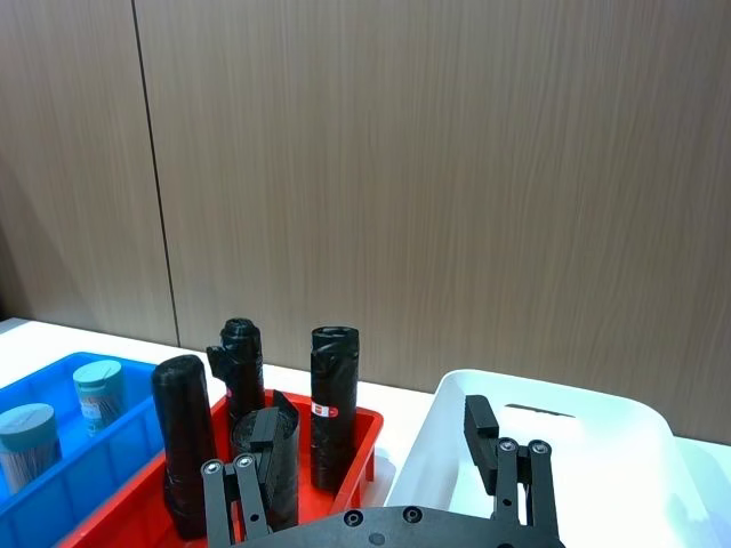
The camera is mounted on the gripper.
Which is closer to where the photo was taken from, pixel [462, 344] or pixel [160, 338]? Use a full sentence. Looking at pixel [462, 344] and pixel [160, 338], the camera sits closer to pixel [462, 344].
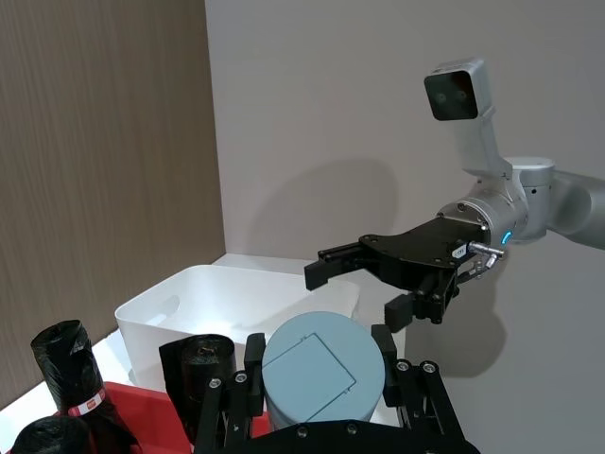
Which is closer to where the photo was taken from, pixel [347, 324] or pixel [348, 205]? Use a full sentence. Looking at pixel [347, 324] and pixel [348, 205], the camera sits closer to pixel [347, 324].
